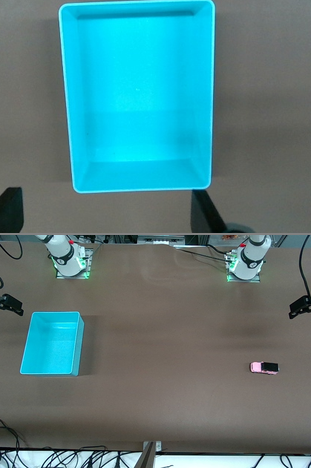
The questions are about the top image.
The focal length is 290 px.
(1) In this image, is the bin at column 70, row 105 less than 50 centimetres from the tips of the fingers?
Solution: yes
